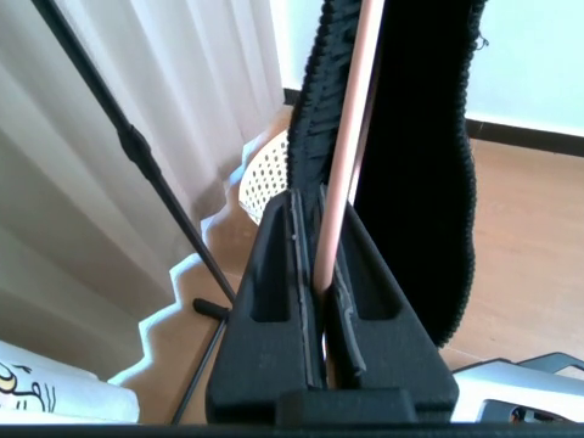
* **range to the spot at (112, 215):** 953 mm
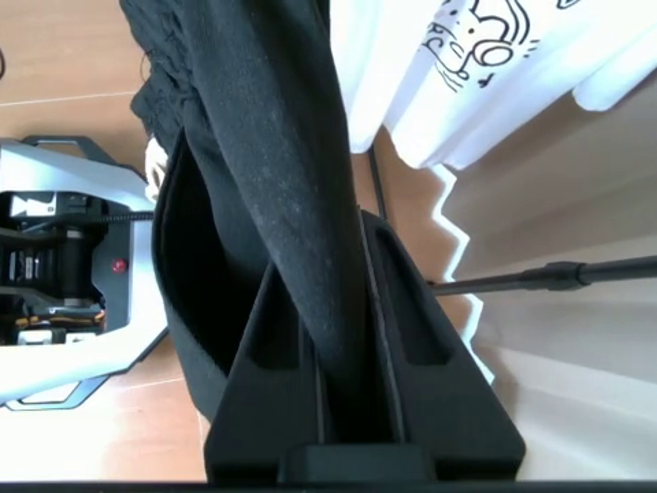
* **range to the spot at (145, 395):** 1120 mm
